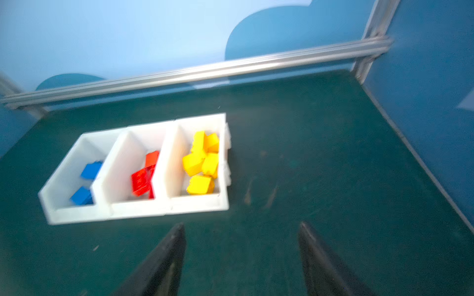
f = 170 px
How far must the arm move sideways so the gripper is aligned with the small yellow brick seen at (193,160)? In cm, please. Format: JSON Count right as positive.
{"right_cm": -9.2}

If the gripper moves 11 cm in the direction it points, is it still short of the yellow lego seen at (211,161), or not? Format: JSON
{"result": true}

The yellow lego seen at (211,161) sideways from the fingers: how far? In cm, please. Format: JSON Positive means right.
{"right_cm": -5.2}

